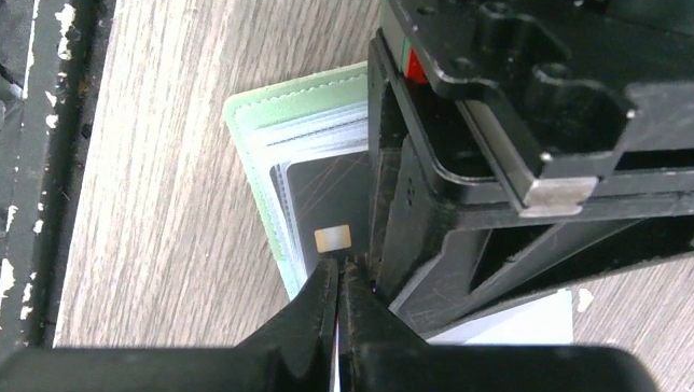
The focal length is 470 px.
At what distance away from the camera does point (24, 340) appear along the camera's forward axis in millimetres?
163

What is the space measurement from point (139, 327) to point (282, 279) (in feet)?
0.18

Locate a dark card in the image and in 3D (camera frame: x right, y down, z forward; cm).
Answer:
(320, 193), at (-0.8, -0.1, 14.2)

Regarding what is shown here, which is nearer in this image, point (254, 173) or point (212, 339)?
point (254, 173)

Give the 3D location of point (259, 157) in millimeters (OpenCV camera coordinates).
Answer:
(-26, -11, 141)

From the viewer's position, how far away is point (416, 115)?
8.2 cm

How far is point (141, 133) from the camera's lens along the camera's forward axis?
0.14 metres

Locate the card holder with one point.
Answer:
(266, 128)

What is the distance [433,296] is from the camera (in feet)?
0.38

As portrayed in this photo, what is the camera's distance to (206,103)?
144 mm

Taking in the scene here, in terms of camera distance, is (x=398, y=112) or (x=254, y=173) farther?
(x=254, y=173)

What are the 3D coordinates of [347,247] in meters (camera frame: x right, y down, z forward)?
(0.000, 0.016, 0.148)

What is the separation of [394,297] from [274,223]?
0.05 m

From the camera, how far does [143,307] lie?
0.16 m

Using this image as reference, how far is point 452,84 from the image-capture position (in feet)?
0.22

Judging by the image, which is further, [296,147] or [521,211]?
[296,147]

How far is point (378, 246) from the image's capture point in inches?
5.20

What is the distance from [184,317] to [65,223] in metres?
0.05

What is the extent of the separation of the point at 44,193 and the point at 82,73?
4.1 cm
